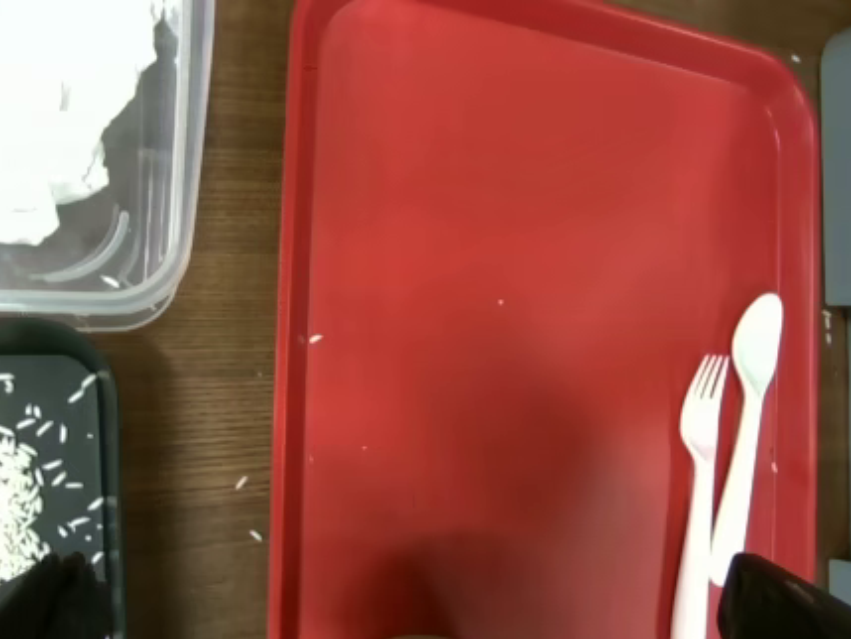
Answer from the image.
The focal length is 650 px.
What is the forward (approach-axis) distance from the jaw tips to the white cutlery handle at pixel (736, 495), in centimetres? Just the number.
20.4
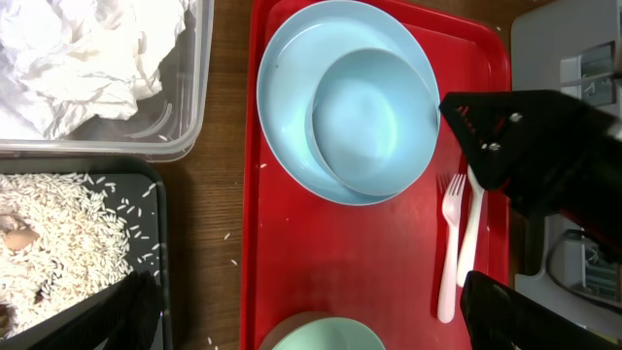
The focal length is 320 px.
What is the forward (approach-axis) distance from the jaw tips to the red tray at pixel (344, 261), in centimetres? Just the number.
16.2
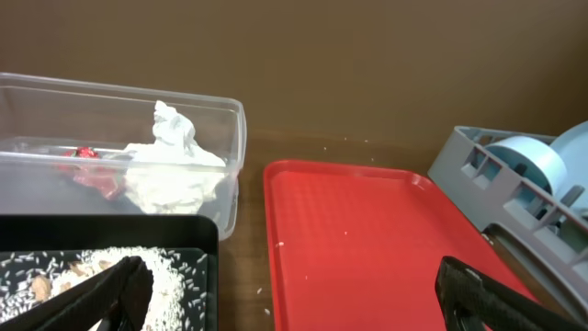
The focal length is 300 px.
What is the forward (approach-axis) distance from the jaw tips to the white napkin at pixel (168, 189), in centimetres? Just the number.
19.1
